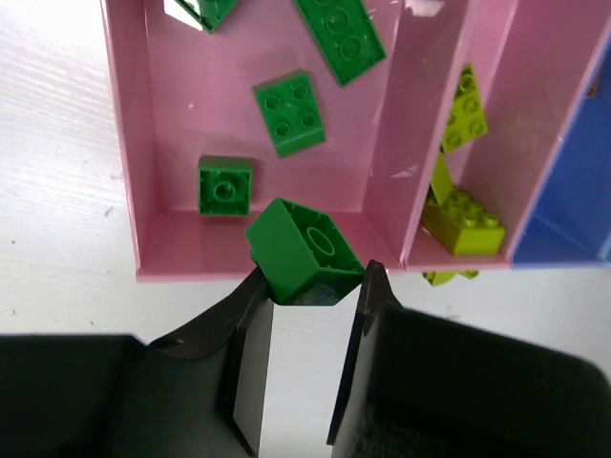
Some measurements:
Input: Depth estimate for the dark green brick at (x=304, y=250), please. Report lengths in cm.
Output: 12.1
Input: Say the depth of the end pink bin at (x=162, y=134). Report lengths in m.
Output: 0.226
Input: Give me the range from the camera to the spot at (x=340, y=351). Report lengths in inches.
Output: 14.1
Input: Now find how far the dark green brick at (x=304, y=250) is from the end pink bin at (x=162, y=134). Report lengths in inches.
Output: 5.9
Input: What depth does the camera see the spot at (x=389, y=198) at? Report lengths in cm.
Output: 23.4
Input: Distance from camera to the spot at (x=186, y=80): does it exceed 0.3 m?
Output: No.
